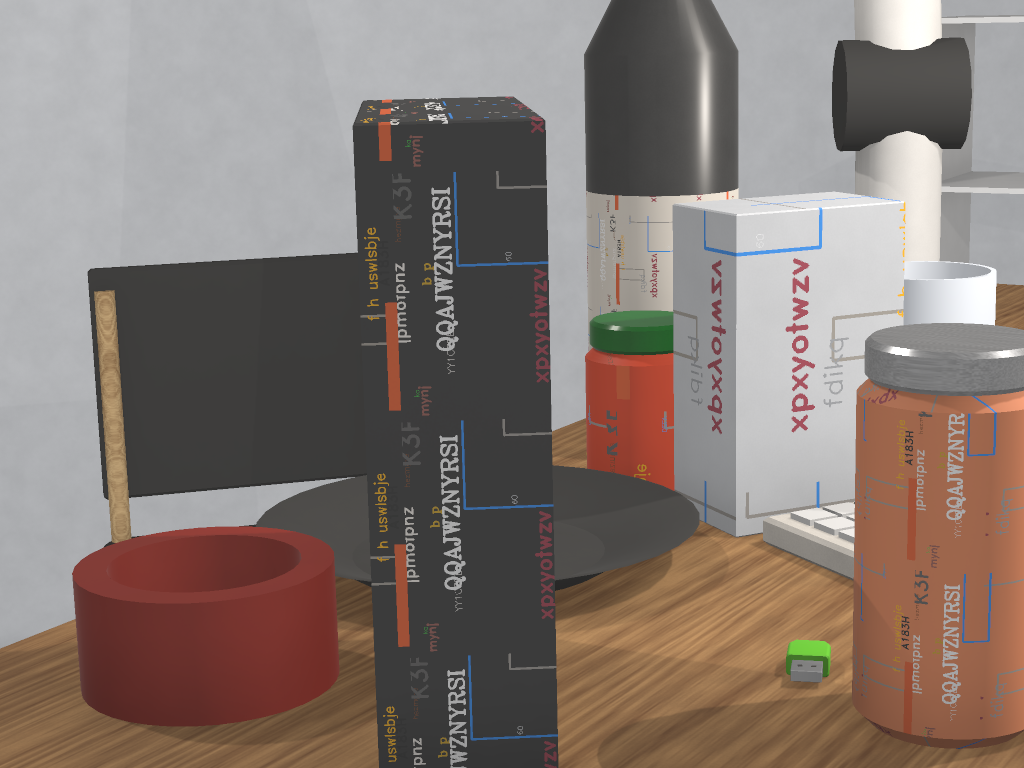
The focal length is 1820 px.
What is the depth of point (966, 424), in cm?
61.2
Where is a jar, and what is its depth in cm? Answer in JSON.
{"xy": [940, 535], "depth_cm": 62.2}
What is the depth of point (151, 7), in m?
3.364
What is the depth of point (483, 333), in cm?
58.8
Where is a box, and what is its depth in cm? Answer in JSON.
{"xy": [776, 347], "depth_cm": 89.2}
